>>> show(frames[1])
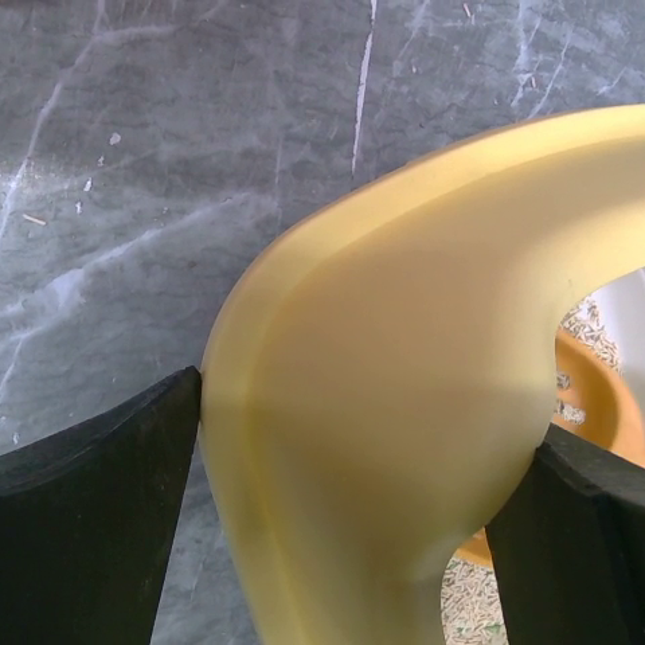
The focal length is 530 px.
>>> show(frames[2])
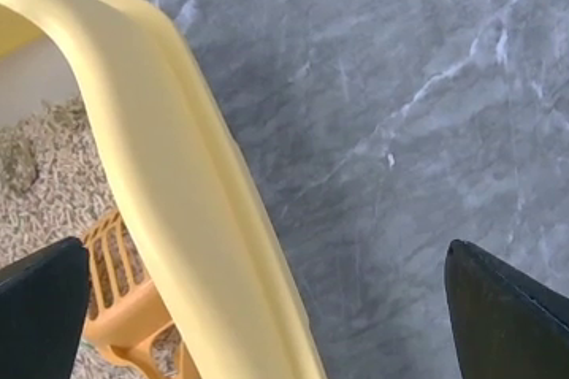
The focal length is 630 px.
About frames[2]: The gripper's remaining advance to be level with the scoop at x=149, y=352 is 6 cm.
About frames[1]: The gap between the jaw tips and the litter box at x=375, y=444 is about 4 cm.
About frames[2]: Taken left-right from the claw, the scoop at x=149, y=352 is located 7 cm to the left.
